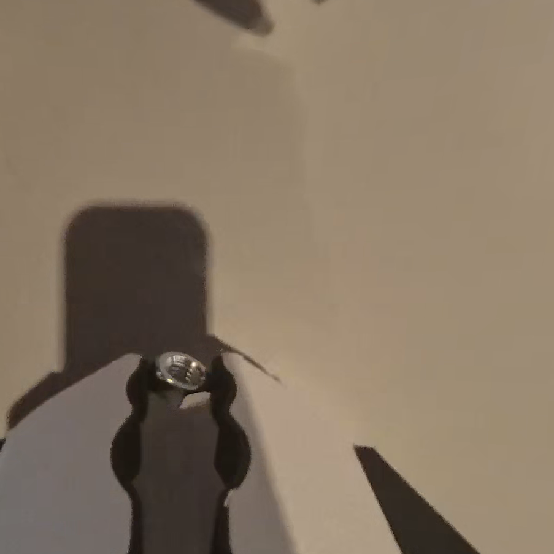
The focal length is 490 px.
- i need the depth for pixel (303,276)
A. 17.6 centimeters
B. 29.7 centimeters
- A. 17.6 centimeters
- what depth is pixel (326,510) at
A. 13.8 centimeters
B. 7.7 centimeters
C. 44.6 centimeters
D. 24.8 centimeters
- B. 7.7 centimeters
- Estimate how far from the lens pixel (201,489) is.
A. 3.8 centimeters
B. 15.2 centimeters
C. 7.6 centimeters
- B. 15.2 centimeters
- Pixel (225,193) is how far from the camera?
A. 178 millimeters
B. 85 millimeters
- A. 178 millimeters
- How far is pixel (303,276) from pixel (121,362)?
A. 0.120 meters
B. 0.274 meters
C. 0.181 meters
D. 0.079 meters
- D. 0.079 meters
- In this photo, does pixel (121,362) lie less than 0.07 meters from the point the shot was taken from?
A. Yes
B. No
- B. No
